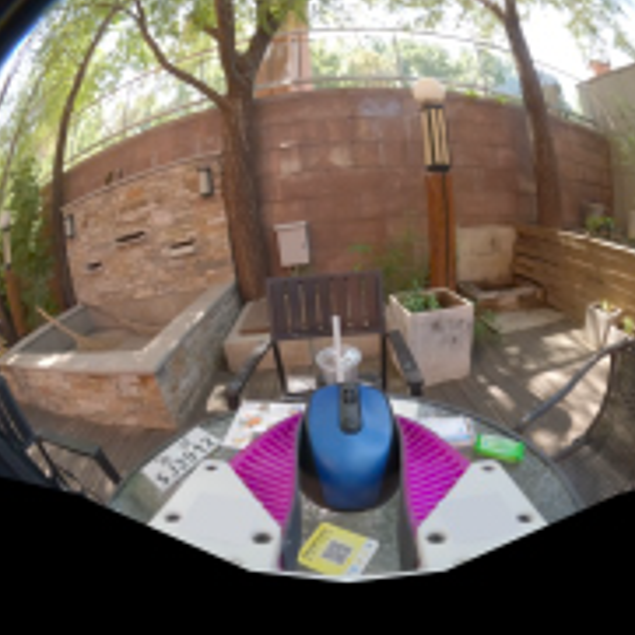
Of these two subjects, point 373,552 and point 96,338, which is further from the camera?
point 96,338

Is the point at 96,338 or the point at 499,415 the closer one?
the point at 499,415

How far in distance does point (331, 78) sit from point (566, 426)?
3824 millimetres

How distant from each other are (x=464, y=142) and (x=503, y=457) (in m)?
3.622

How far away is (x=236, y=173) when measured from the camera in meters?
2.702

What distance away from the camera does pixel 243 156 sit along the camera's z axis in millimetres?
2678

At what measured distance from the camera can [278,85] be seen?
2711mm

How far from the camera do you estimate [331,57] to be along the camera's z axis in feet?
8.417

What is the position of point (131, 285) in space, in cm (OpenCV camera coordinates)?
(-228.6, -35.4, 322.8)

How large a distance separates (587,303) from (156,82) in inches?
215.10

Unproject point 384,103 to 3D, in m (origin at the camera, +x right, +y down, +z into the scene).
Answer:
(0.689, -2.394, 2.767)

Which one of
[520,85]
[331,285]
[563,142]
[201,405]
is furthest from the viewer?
[563,142]

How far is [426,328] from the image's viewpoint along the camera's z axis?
1.657 meters

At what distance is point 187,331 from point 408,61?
12.095 feet

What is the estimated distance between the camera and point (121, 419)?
5.440ft

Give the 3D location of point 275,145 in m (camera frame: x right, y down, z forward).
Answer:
(-0.498, -1.851, 2.945)

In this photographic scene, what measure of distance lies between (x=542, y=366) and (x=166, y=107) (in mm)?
4658

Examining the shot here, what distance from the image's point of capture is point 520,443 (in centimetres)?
40.5

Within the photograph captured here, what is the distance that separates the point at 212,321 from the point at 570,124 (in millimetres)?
5260

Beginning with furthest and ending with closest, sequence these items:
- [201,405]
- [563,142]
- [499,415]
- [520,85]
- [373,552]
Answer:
[563,142] > [520,85] > [201,405] > [499,415] > [373,552]

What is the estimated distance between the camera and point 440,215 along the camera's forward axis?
1.994 meters

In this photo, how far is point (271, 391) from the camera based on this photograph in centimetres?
199.5

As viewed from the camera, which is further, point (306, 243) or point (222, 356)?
point (306, 243)
